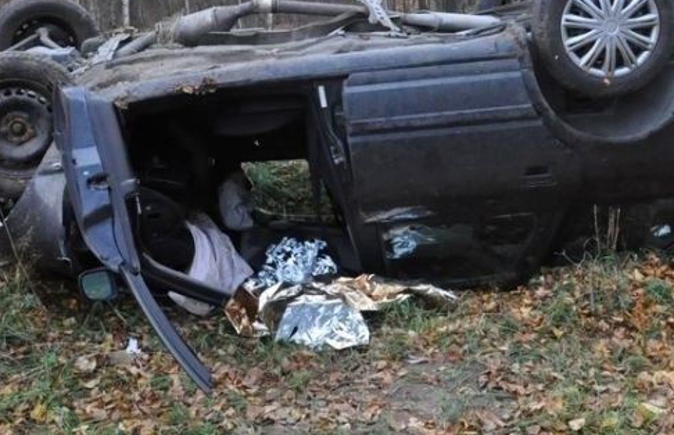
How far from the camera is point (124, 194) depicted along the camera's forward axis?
3593 mm

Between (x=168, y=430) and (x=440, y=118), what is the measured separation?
1.74 m

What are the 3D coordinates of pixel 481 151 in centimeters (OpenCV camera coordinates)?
(67, -30, 378)

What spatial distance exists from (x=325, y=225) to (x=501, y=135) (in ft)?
4.67

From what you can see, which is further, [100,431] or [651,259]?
[651,259]

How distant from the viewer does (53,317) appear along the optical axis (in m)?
4.19

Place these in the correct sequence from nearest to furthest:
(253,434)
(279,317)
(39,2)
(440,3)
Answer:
(253,434) → (279,317) → (39,2) → (440,3)

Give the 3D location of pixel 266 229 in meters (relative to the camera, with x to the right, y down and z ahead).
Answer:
(-0.40, 0.07, 4.92)

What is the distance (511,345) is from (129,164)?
6.13 feet

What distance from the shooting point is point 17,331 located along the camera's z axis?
4023 millimetres

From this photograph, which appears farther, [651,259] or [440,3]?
[440,3]

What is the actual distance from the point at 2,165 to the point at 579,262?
315 centimetres

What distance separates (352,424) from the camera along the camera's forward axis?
3.28 m

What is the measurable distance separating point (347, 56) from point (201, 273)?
1301 mm

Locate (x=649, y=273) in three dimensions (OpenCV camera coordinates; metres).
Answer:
(1.56, 0.28, 4.05)

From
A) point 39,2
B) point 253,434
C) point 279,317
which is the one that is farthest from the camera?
point 39,2

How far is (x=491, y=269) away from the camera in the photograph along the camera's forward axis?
419 centimetres

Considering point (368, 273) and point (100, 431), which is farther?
point (368, 273)

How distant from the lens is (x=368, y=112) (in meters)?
3.78

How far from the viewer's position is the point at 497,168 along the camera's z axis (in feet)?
12.5

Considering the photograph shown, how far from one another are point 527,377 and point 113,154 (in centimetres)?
200

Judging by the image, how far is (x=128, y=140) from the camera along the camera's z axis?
13.1ft

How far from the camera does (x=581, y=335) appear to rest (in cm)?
379
